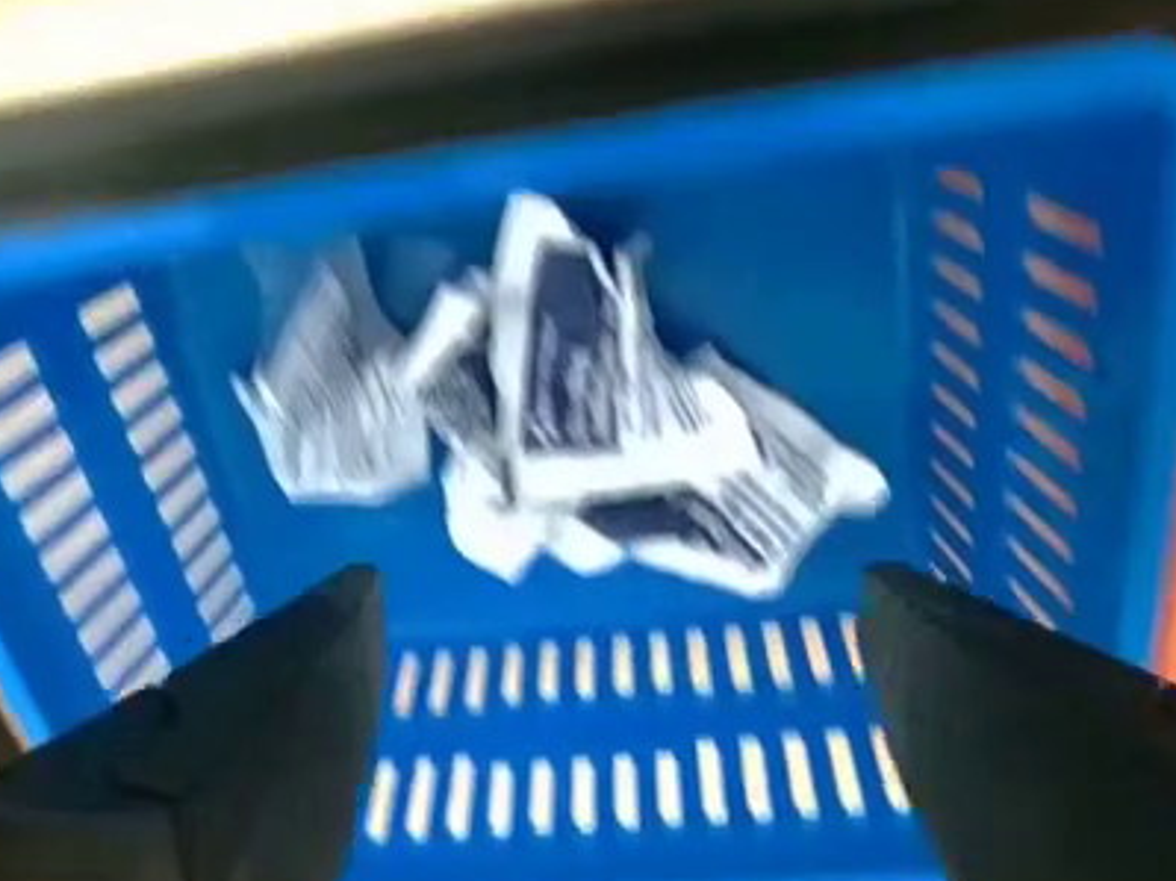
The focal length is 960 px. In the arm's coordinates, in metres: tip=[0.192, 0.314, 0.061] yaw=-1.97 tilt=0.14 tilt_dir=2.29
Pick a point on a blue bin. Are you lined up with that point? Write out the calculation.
Blue bin: pixel (552, 478)
Going straight down, the gripper lands at: (612, 399)
Gap right in the picture ~ -0.010 m
Gap up in the picture ~ -0.012 m
Picture right, in the arm's axes = (cos(yaw), sin(yaw)) = (cos(-1.97), sin(-1.97)) = (-0.389, -0.921)
Picture up, in the arm's axes = (-sin(yaw), cos(yaw)) = (0.921, -0.389)
Move = gap right * picture right + gap up * picture up = -0.010 * (-0.389, -0.921) + (-0.012) * (0.921, -0.389) = (-0.007, 0.014) m
New position = tip + move = (0.192, 0.314) + (-0.007, 0.014) = (0.185, 0.328) m
Length of the move = sqrt((-0.007)**2 + 0.014**2) = 0.016 m
Lined up (within 0.02 m)? 0.016 < 0.02, so yes
